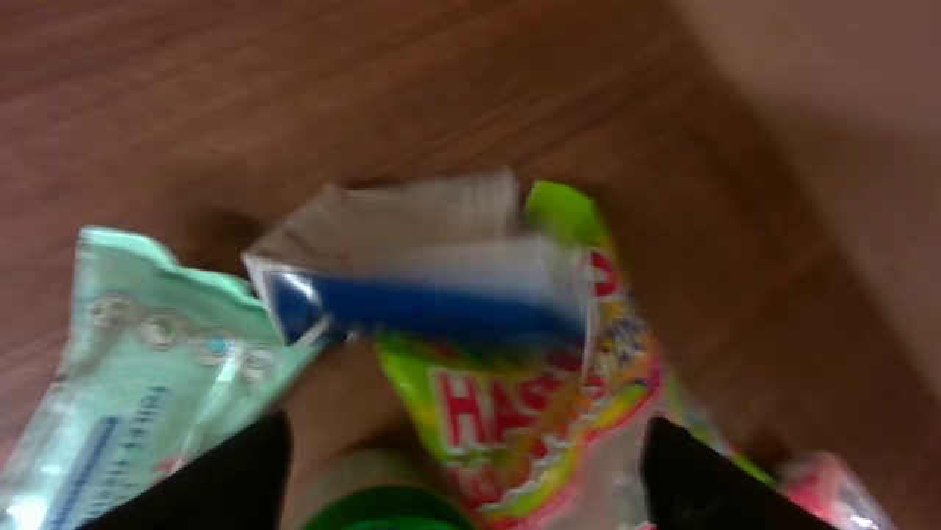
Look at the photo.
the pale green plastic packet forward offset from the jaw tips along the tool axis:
7.2 cm
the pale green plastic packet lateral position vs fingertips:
10.8 cm to the left
